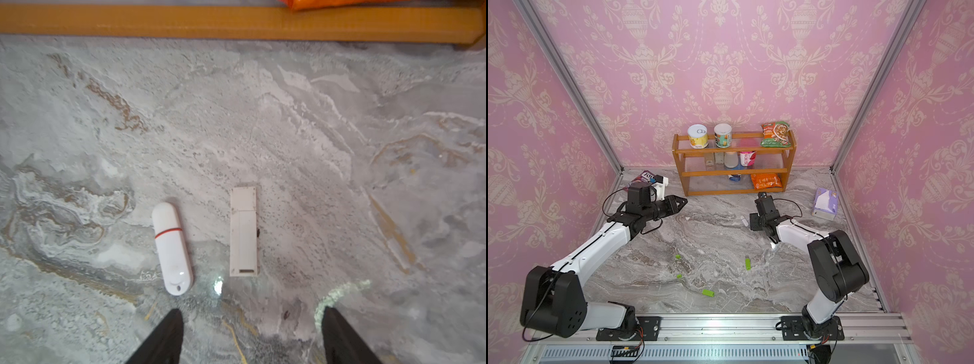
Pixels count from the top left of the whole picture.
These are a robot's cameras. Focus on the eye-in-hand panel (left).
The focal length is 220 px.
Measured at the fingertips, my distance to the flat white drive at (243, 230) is 0.06 meters.
